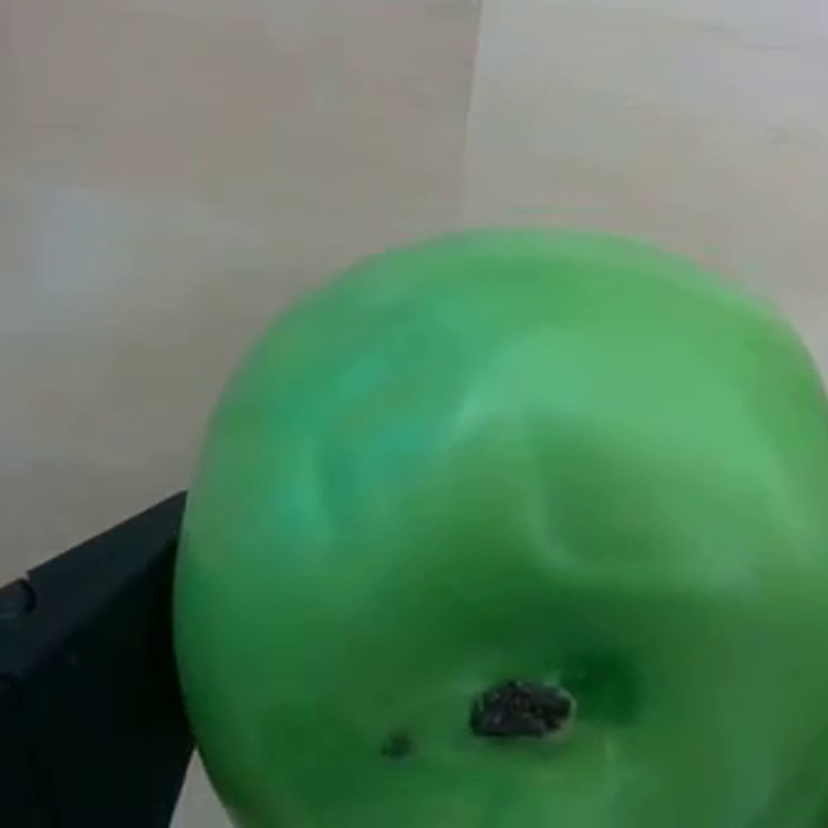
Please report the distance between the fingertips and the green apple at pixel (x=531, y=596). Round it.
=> Around 4 centimetres
